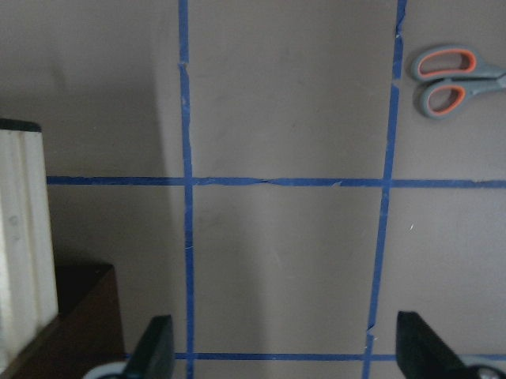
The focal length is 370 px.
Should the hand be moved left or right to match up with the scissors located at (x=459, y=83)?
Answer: Confirmed: right.
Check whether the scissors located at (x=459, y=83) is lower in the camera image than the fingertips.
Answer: No.
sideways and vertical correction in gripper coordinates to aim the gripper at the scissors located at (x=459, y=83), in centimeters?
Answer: Go 21 cm right and 15 cm up.
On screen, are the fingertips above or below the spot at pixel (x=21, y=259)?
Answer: The fingertips appear below the spot at pixel (x=21, y=259) in the picture.
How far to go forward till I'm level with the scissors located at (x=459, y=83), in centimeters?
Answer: It's 26 cm.
